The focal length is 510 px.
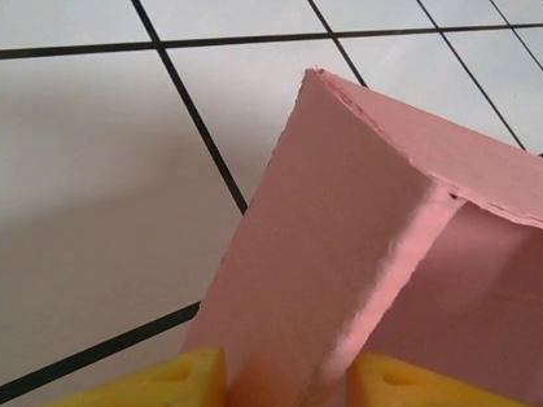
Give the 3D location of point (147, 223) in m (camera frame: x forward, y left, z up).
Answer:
(0.161, 0.039, -0.006)

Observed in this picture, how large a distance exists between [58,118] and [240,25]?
10.0 centimetres

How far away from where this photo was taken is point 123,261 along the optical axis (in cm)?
15.1

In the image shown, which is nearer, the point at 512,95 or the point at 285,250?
the point at 285,250

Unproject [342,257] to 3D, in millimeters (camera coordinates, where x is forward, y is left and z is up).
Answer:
(73, -10, -8)

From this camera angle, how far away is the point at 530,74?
356mm

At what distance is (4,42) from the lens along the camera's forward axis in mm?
167

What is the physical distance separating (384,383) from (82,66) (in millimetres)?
149

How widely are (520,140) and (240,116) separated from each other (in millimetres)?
189

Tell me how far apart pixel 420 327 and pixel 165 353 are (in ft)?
0.237

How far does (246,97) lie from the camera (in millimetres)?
208

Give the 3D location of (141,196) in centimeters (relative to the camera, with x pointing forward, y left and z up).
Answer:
(16.4, 4.1, 0.2)

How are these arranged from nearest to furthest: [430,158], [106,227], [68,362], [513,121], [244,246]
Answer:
[430,158]
[244,246]
[68,362]
[106,227]
[513,121]

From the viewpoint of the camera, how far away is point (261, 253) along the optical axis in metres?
0.095

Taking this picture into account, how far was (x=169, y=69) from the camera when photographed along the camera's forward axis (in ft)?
0.641

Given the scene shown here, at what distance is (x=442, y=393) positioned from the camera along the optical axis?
74mm

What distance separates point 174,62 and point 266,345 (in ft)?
0.465

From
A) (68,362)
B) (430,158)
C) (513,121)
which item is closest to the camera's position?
(430,158)

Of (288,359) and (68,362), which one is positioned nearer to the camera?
(288,359)

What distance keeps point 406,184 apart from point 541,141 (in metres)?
0.293

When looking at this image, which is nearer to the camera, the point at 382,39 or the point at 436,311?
the point at 436,311

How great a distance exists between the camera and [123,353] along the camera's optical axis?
5.48 inches

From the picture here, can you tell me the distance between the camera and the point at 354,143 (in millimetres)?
77
